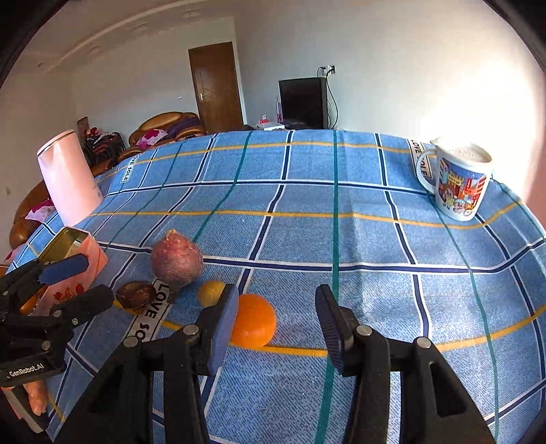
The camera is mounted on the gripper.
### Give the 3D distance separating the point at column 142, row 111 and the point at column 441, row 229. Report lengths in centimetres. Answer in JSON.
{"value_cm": 451.7}

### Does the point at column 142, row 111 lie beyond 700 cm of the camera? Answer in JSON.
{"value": false}

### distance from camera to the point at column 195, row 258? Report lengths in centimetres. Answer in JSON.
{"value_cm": 16.7}

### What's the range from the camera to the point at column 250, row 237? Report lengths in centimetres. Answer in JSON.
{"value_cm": 22.5}

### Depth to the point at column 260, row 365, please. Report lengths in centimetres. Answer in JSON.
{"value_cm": 12.1}

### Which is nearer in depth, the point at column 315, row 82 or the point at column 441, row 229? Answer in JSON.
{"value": "point at column 441, row 229"}

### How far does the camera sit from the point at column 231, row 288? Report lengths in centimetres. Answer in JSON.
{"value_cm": 11.2}

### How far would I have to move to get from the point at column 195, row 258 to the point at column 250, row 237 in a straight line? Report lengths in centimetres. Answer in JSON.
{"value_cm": 7.3}

